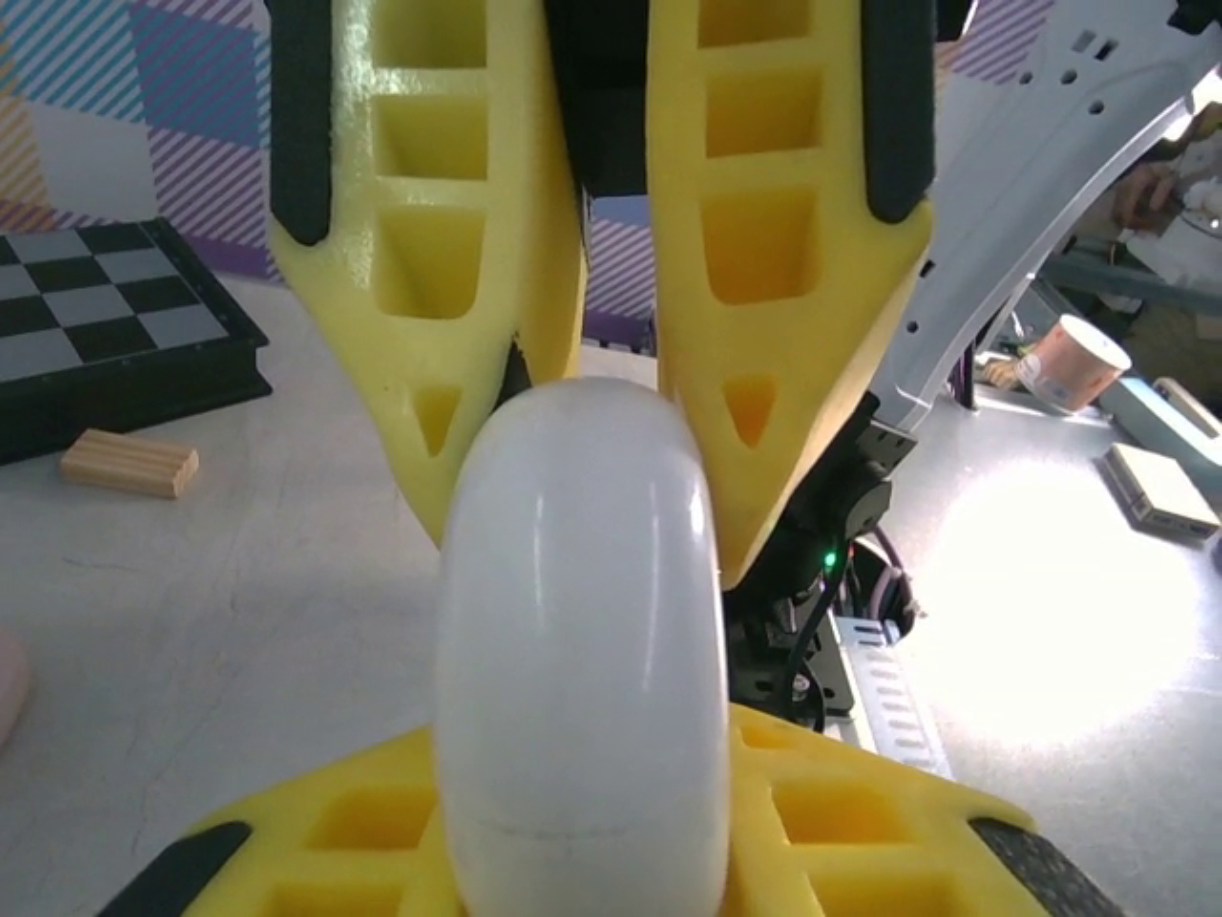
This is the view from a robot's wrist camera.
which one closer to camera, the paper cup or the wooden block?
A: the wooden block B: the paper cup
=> A
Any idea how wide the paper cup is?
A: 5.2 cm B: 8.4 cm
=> B
